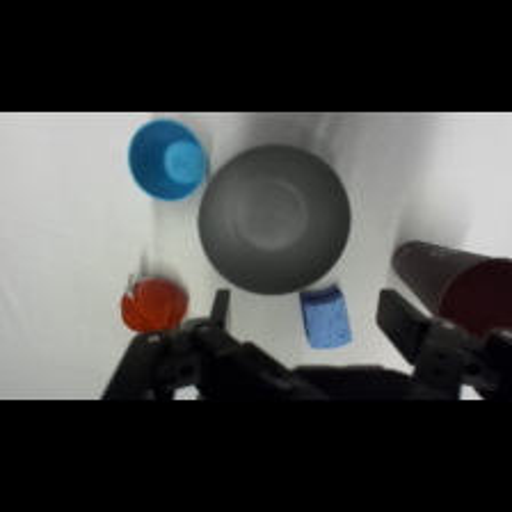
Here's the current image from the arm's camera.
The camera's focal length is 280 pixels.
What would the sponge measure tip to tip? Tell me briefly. Approximately 8.0 cm.
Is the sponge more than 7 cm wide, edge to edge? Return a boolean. false
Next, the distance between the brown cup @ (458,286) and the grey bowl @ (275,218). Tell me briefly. Roughly 24.1 cm in a straight line.
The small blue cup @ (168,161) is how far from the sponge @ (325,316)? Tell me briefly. approx 29.6 cm
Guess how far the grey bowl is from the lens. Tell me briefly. Around 37.9 cm.
